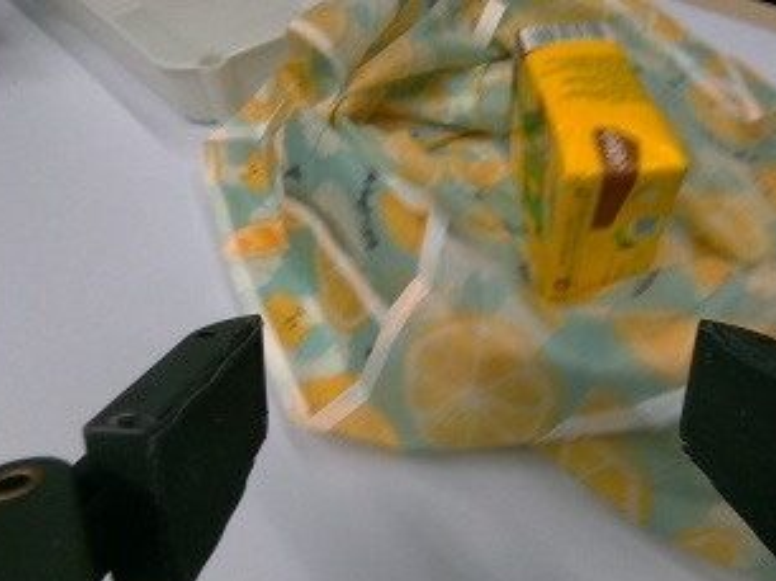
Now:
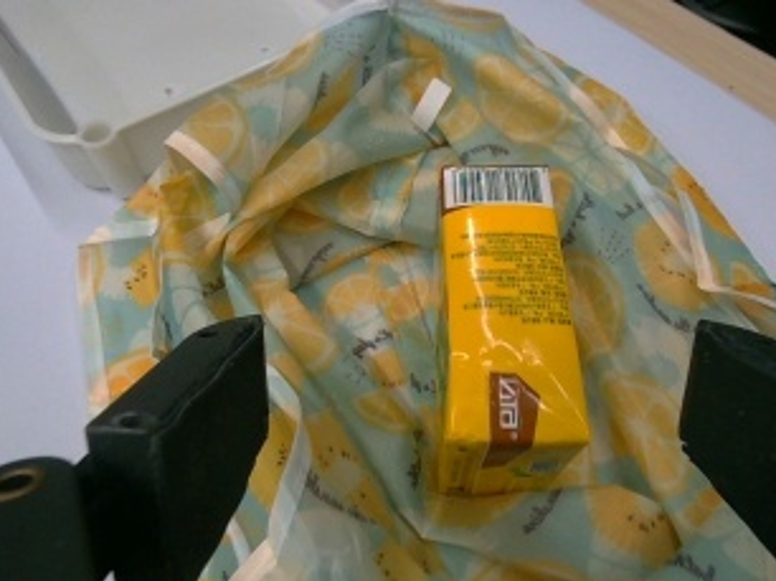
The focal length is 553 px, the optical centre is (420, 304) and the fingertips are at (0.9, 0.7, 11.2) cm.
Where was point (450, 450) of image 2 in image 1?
[565, 201]
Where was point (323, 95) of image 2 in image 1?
[405, 2]
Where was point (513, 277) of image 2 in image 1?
[595, 79]
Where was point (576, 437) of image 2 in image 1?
[674, 164]
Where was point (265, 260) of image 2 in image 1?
[369, 129]
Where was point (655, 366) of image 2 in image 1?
[722, 178]
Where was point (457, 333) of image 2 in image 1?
[558, 114]
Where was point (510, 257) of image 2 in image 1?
[590, 69]
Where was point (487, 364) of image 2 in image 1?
[589, 126]
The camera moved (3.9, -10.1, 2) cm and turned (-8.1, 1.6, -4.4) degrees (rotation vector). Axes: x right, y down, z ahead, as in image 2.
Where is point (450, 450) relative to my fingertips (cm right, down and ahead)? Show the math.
Match in image 1: (565, 201)
Lens distortion: small
Without the rotation = (565, 201) rotated by (8.1, -1.6, 4.4) degrees = (564, 130)
Shift in y = 130 - 450 = -320 px
Pixels from centre = 130 - 304 = -174 px
Depth = (focal length * move down - pixels from centre * move ahead) / shift = (553 * (-10.1) - (-174) * 2) / (-320) = (-5585.3 - (-348)) / (-320) = -5237.3 / (-320) = 16.4 cm
Right of the camera = (x - centre x) * depth / focal length = (450 - 420) * 16.4 / 553 = 0.9 cm
Down from the camera = (y - centre y) * depth / focal length = (450 - 304) * 16.4 / 553 = 4.3 cm
Offset = (right, down, depth) - fingertips = (0.9, 4.3, 16.4) - (0.9, 0.7, 11.2) = (0.0, 3.6, 5.2) cm
Between the fingers? no
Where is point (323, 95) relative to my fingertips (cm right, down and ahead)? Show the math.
Match in image 1: (405, 2)
Lens distortion: small
Without the rotation = (405, 2) rotated by (8.1, -1.6, 4.4) degrees = (416, -110)
Shift in y = -110 - 95 = -205 px
Pixels from centre = -110 - 304 = -414 px
Depth = (focal length * move down - pixels from centre * move ahead) / shift = (553 * (-10.1) - (-414) * 2) / (-205) = (-5585.3 - (-828)) / (-205) = -4757.3 / (-205) = 23.2 cm
Right of the camera = (x - centre x) * depth / focal length = (323 - 420) * 23.2 / 553 = -4.1 cm
Down from the camera = (y - centre y) * depth / focal length = (95 - 304) * 23.2 / 553 = -8.8 cm
Offset = (right, down, depth) - fingertips = (-4.1, -8.8, 23.2) - (0.9, 0.7, 11.2) = (-5.0, -9.5, 12.0) cm
Between the fingers? no
